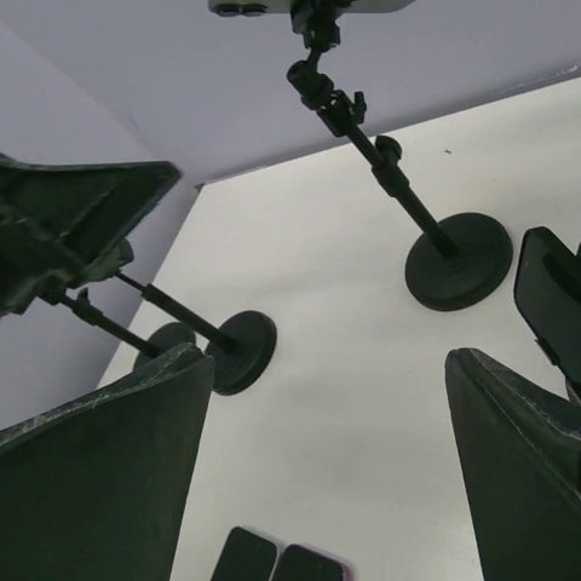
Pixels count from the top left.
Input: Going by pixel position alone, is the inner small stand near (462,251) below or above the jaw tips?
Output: Above
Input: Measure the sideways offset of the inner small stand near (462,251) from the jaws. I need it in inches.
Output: 5.0 in to the right
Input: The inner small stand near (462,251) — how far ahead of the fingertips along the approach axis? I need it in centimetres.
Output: Roughly 27.7 cm
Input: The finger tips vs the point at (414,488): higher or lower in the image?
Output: Higher
